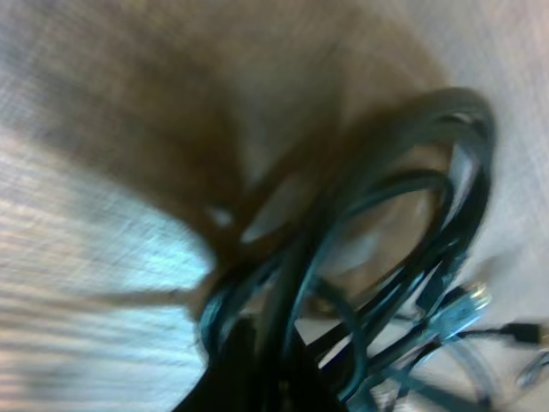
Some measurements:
Is pixel (485, 226) farther from the camera than pixel (386, 68)? Yes or no? Answer: Yes
am i right that pixel (471, 25) is further from camera than pixel (191, 92)
Yes or no? Answer: Yes
I want to know how far pixel (244, 253) is from pixel (485, 226). Answer: Around 5 inches
Please give distance of pixel (117, 239) from pixel (471, 25). Answer: Around 4 inches
Judging from the image, how far is pixel (386, 68) from pixel (191, 92)? Answer: Around 2 inches
